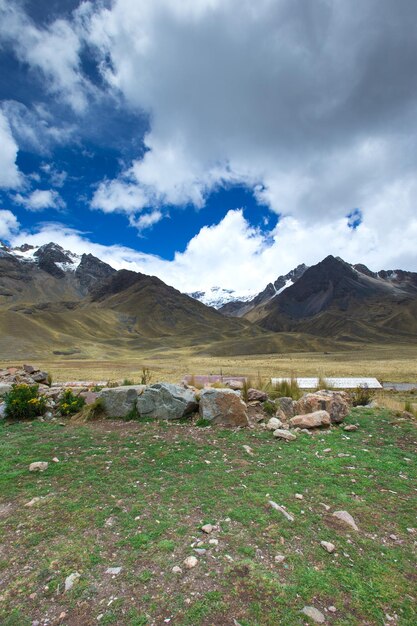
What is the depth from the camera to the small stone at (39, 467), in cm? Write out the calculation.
Edges: (28, 466), (48, 466)
Real size across the line of sight ~ 40.8 cm
Size in pixels = 48 - 28 = 20 px
Focal length ~ 360 px
Distance = focal length * real size / size in pixels = 360 * 40.8 / 20 = 734.4 cm
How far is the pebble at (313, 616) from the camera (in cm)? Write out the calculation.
Edges: (303, 607), (324, 622)
Real size across the line of sight ~ 27.5 cm
Size in pixels = sqrt((324 - 303)**2 + (622 - 607)**2) = 26 px
Distance = focal length * real size / size in pixels = 360 * 27.5 / 26 = 380.8 cm
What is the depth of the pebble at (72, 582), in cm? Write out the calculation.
Edges: (79, 573), (64, 590)
Real size across the line of sight ~ 27.2 cm
Size in pixels = sqrt((79 - 64)**2 + (590 - 573)**2) = 23 px
Distance = focal length * real size / size in pixels = 360 * 27.2 / 23 = 425.7 cm
